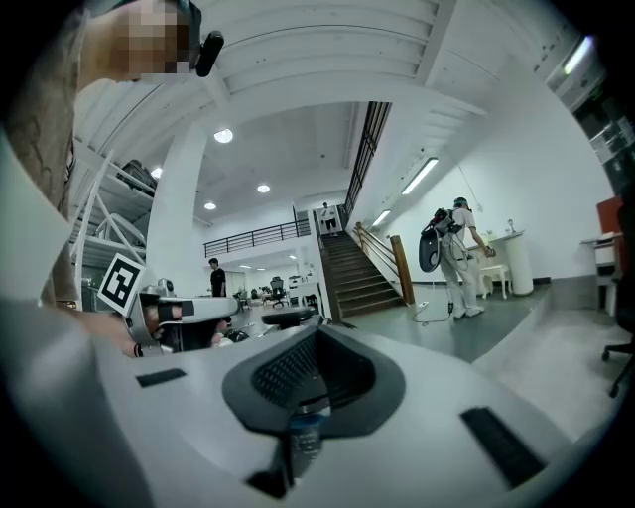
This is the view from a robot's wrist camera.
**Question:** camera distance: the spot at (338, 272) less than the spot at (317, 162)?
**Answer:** Yep

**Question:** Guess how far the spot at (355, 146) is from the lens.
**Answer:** 5.32 m, roughly.

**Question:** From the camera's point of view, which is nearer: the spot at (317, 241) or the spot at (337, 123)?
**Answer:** It looks like the spot at (317, 241) is nearer.

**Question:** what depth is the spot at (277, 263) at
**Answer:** 7.25 m or so.

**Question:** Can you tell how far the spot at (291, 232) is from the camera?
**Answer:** 6.92 m or so.

